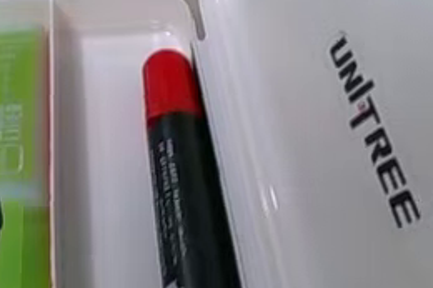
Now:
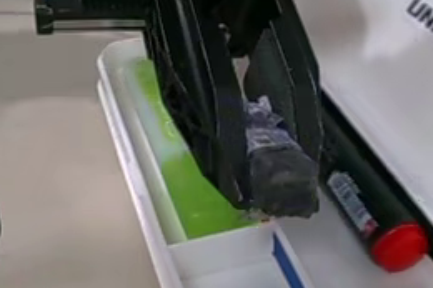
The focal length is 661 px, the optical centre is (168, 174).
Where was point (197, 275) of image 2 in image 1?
out of view
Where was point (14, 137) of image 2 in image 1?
out of view
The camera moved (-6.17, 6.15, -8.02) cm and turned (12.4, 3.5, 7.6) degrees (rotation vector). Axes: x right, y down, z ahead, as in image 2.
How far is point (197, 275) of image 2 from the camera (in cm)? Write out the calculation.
Match in image 1: out of view, so can't triangulate
Estimated depth ≈ 22.3 cm
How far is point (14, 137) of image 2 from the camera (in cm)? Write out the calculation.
Match in image 1: out of view, so can't triangulate
Estimated depth ≈ 29.3 cm
